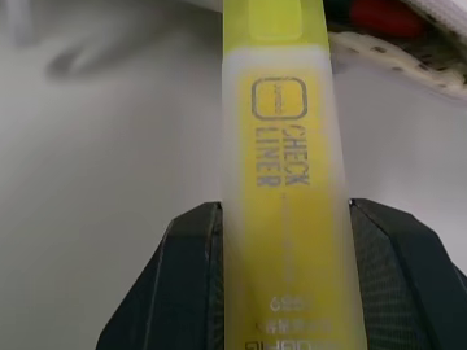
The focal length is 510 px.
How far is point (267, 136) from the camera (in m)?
0.100
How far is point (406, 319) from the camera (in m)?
0.066
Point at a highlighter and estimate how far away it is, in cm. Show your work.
Location: (288, 243)
Endpoints: (225, 187), (344, 183)
Size in pixels = √((344 - 225)² + (187 - 183)²) = 119 px
True size ≈ 2.2 cm
Depth = focal length × true size / size in pixels = 510 × 2.2 / 119 = 9.4 cm
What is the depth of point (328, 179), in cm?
9.6
